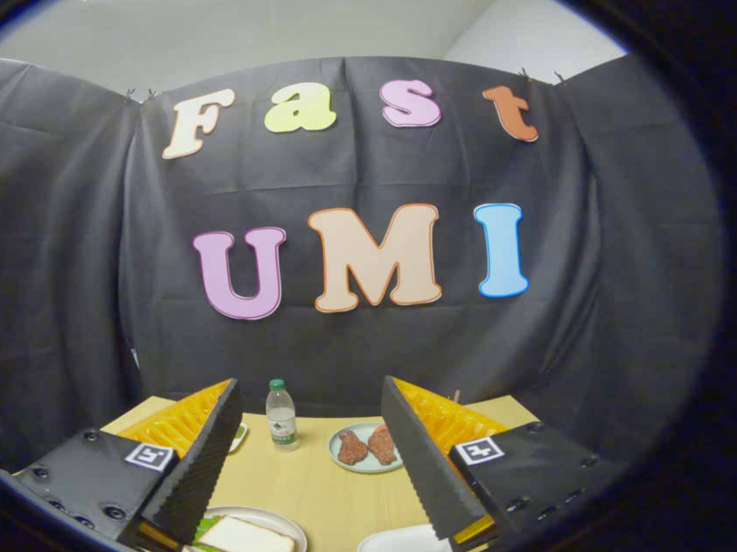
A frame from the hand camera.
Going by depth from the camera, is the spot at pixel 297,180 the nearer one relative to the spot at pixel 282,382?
No.
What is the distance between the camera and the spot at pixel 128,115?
0.684 m.
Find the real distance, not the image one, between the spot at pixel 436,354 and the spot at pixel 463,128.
0.823 m.
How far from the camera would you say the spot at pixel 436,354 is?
0.822 m.
